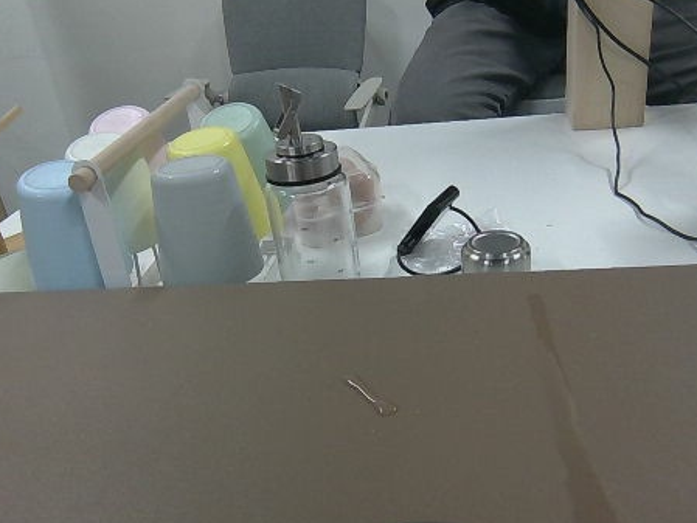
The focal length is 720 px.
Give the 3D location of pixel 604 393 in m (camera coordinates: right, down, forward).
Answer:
(0.117, 0.060, 0.323)

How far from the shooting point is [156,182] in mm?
498

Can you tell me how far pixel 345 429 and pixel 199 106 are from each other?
16.86 inches

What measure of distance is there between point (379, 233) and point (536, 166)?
9.69 inches

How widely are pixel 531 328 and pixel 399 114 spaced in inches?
33.46

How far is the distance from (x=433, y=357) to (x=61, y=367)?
20.7 centimetres

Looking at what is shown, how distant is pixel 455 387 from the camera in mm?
341

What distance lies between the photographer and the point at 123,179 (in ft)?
1.744

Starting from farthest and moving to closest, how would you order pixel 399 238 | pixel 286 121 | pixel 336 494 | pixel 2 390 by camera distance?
pixel 399 238 > pixel 286 121 > pixel 2 390 > pixel 336 494

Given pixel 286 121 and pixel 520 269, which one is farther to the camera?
pixel 520 269

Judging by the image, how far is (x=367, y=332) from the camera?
1.299ft

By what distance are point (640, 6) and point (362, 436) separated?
0.797m

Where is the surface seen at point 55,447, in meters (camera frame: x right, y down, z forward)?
(-0.138, 0.088, 0.339)

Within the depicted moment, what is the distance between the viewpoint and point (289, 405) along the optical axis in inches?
13.61

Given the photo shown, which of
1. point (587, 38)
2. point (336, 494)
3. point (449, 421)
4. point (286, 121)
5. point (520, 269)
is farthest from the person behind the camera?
point (587, 38)

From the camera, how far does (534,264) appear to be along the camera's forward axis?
658mm

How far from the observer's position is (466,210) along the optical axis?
2.588 ft

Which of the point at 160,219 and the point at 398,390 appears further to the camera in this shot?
the point at 160,219

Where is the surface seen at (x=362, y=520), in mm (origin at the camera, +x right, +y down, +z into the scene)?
(5, 100, 273)

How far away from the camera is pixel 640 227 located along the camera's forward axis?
0.701 metres

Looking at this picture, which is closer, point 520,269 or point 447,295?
point 447,295

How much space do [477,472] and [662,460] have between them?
0.074 m

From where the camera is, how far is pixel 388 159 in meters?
0.973
